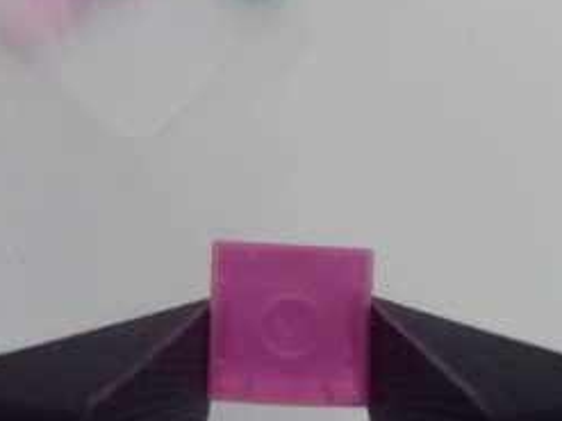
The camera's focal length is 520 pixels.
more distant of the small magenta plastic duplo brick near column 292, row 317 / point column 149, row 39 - Point column 149, row 39.
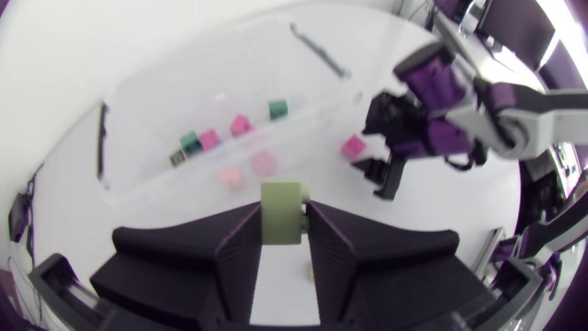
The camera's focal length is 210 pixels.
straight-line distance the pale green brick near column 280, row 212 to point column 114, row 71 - 24.2 in.
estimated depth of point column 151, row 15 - 14.4 in.
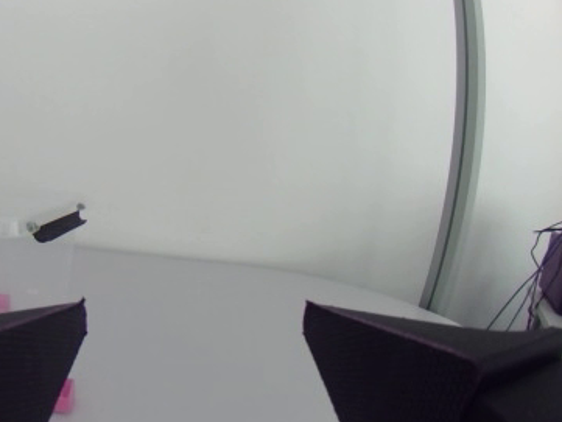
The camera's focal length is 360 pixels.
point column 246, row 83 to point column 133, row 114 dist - 10.3 in.
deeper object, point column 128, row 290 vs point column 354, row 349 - Point column 128, row 290.
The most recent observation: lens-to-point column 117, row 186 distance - 28.3 in.
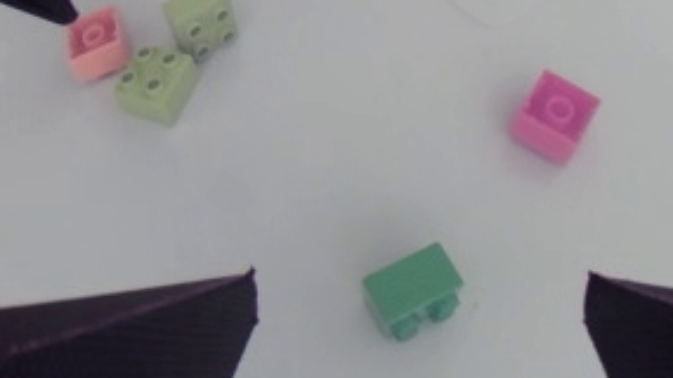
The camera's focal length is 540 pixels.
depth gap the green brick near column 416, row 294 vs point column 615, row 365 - 3.9 in.
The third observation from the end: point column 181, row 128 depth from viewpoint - 12.8 in.
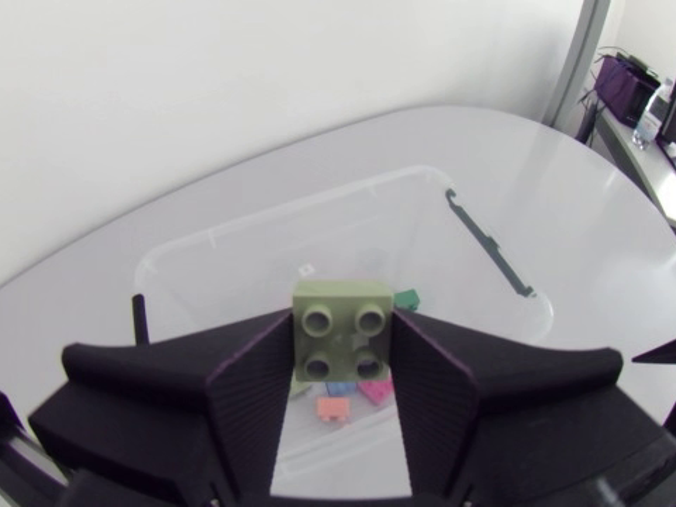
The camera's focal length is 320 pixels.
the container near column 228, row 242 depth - 9.8 in.
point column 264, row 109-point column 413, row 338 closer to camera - Point column 413, row 338.
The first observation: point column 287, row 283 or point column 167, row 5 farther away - Point column 167, row 5.
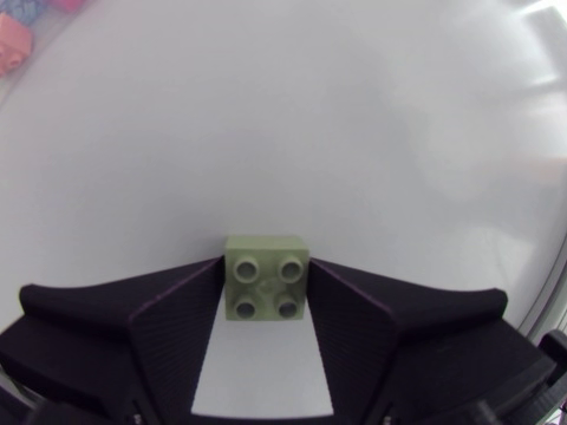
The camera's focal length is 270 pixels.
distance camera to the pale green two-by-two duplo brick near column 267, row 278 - 3.6 in.
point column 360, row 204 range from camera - 4.7 in.
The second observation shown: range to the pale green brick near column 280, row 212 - 3.8 in.
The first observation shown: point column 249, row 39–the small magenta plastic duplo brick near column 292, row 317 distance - 6.1 in.
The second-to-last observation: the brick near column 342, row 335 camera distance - 3.8 in.
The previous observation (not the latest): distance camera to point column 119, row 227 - 18.5 in.
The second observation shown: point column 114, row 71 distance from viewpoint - 15.8 in.
